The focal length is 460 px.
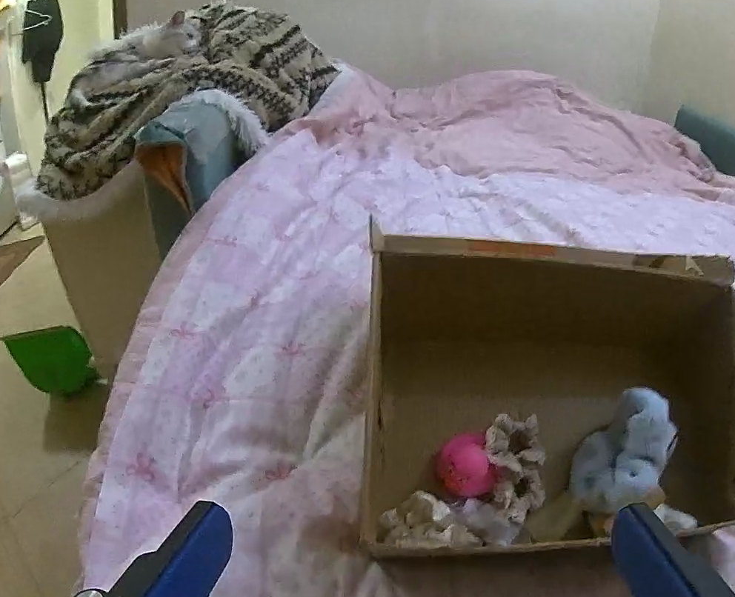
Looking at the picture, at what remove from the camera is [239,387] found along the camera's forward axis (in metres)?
0.379

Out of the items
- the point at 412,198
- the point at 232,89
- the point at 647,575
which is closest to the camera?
the point at 647,575

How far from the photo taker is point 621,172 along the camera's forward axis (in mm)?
1080

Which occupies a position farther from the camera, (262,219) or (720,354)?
(262,219)

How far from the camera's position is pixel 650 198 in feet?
3.000

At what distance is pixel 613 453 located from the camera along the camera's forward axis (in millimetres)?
274

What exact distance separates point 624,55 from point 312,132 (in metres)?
1.505

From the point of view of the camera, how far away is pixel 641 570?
7.4 cm

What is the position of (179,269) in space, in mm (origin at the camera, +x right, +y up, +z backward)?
(-201, 36, -461)

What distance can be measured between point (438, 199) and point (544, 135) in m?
0.686

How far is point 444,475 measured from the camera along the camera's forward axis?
0.928 feet

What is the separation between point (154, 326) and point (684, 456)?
0.495 metres

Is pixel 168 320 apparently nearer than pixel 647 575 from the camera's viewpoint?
No

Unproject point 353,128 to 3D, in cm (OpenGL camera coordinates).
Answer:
(-4.2, 42.7, -109.1)

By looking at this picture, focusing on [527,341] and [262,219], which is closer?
[527,341]

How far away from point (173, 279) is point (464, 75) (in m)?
1.534

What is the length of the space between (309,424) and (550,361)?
208mm

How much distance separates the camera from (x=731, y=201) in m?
0.884

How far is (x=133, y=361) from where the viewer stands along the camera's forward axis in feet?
1.254

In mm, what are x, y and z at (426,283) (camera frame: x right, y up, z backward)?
(41, 11, -318)

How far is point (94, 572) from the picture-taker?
9.57 inches

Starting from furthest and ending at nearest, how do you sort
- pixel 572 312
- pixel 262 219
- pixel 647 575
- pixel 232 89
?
1. pixel 232 89
2. pixel 262 219
3. pixel 572 312
4. pixel 647 575

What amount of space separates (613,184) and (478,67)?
87.4 centimetres
